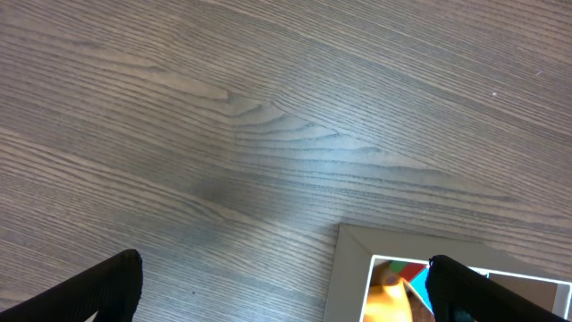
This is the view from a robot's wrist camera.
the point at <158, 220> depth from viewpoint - 13in
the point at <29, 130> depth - 12in
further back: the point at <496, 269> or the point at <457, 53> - the point at <457, 53>
